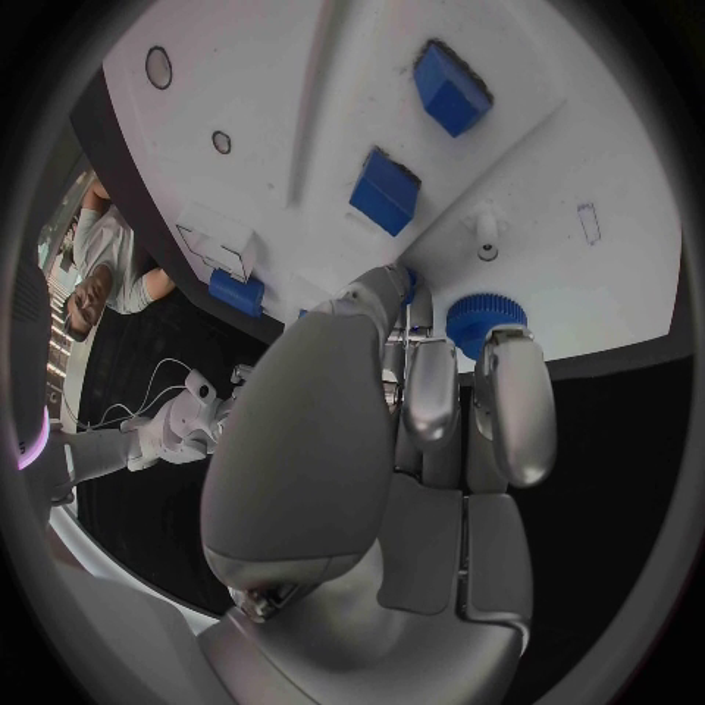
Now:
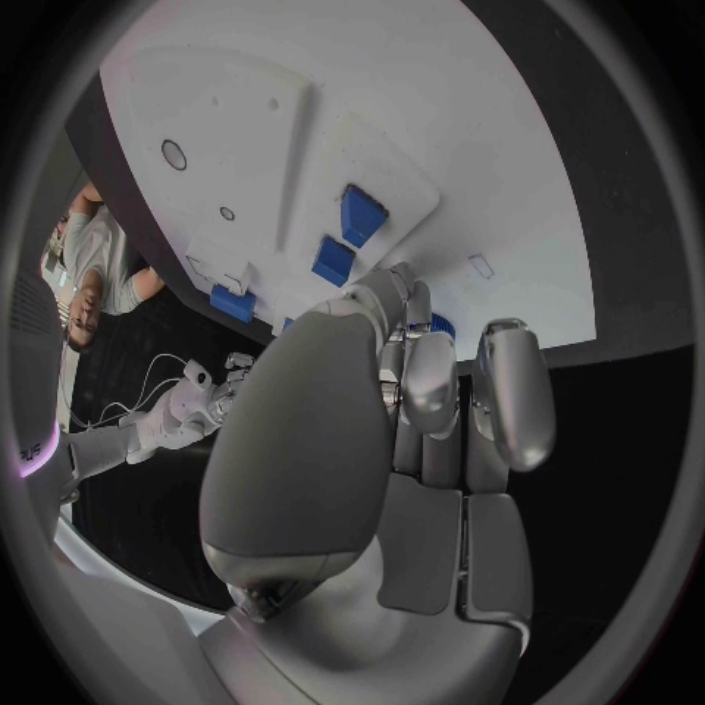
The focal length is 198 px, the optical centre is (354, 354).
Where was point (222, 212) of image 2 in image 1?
[215, 141]
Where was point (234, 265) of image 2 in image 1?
[234, 233]
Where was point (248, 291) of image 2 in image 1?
[254, 276]
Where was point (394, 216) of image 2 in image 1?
[500, 107]
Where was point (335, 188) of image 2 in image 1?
[404, 49]
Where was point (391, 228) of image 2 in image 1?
[491, 130]
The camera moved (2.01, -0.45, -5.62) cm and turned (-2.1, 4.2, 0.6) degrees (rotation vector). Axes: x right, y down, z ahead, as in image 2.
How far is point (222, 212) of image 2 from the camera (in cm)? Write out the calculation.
Match in image 1: (215, 141)
Lens distortion: too large to triangulate
Estimated depth ≈ 11.0 cm
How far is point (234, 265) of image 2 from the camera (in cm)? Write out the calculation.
Match in image 1: (234, 233)
Lens distortion: too large to triangulate
Estimated depth ≈ 17.1 cm
